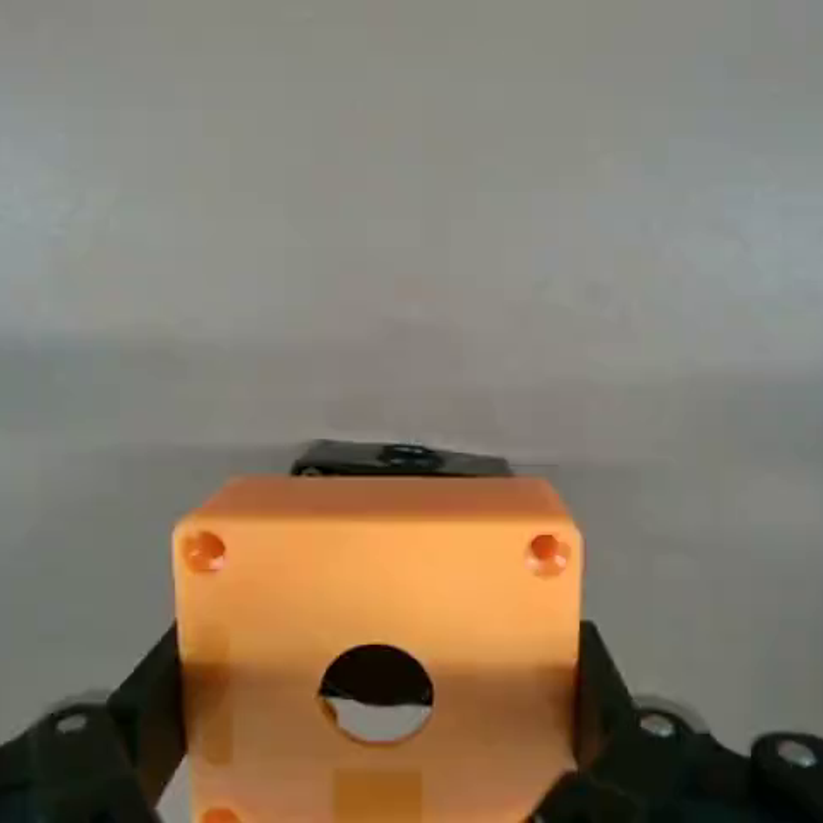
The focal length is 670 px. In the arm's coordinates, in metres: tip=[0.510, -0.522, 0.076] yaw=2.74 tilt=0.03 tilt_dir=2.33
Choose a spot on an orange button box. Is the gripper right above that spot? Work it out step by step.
Orange button box: pixel (376, 643)
Where the gripper would land: (389, 636)
Gap right in the picture: about -0.001 m
Gap up in the picture: about 0.014 m
Picture right, in the arm's axes = (cos(yaw), sin(yaw)) = (cos(2.74), sin(2.74)) = (-0.920, 0.391)
Picture up, in the arm's axes = (-sin(yaw), cos(yaw)) = (-0.391, -0.920)
Move = gap right * picture right + gap up * picture up = -0.001 * (-0.920, 0.391) + 0.014 * (-0.391, -0.920) = (-0.005, -0.013) m
New position = tip + move = (0.510, -0.522) + (-0.005, -0.013) = (0.505, -0.535) m
Distance to move = sqrt((-0.005)^2 + (-0.013)^2) = 0.014 m
Lined up (within 0.02 m)? 0.014 < 0.02, so yes
